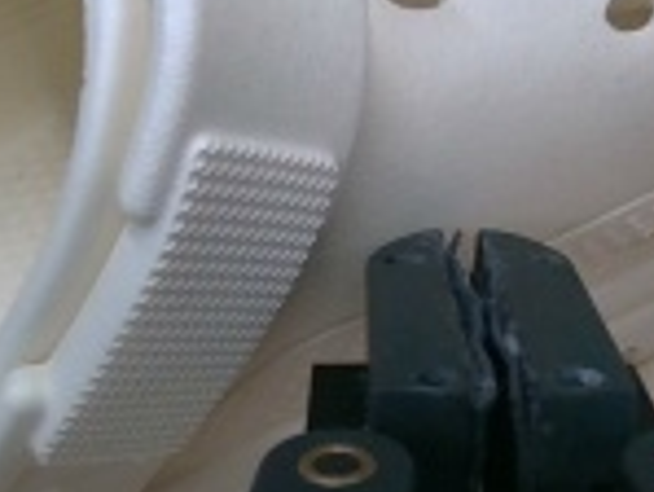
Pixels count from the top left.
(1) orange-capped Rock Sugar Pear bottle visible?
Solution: No.
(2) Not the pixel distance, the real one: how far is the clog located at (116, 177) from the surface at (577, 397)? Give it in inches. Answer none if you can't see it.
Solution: About 2 in.
